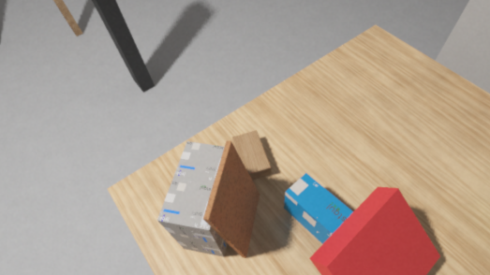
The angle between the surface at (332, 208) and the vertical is 90 deg.
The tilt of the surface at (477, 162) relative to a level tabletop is 0 deg.
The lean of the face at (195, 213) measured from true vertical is 90 deg.
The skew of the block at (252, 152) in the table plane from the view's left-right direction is 74 deg.
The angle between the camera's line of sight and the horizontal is 55 deg.
